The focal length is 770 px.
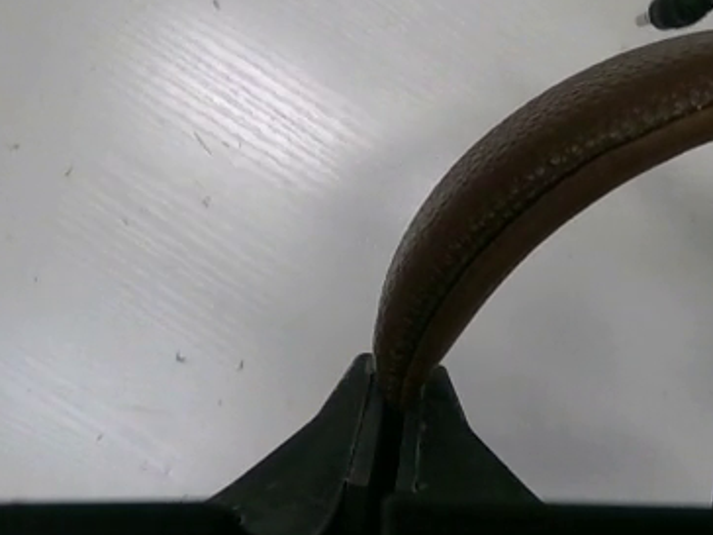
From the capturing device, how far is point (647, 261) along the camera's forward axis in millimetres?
334

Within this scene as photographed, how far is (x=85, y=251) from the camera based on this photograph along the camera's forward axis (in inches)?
13.17

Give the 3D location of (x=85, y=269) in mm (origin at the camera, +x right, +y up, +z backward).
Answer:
(-113, -1, -335)

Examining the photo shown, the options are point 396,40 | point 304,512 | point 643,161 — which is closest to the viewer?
point 304,512

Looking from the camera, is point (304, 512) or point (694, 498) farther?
point (694, 498)

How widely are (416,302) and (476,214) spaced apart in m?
0.02

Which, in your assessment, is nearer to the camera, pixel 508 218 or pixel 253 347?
pixel 508 218

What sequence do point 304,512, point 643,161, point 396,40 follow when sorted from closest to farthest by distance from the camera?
point 304,512, point 643,161, point 396,40

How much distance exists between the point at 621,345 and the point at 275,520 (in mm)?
295

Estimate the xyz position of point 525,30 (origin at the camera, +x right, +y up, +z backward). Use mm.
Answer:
(73, 101, -326)

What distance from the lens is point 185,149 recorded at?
33.1 centimetres

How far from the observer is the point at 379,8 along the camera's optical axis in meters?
0.33

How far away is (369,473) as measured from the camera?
89 millimetres

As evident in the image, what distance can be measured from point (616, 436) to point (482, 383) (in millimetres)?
68

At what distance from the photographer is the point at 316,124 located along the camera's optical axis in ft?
1.08

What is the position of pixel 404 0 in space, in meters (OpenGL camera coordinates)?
(0.021, 0.111, -0.325)

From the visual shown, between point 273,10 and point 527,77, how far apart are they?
11.0 centimetres

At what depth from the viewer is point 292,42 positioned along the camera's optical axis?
1.071 ft

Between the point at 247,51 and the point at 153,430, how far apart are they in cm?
16.6

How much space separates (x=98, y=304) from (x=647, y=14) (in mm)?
265

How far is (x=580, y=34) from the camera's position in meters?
0.33

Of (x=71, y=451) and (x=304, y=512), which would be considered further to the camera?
(x=71, y=451)

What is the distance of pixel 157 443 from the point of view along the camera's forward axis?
0.34m
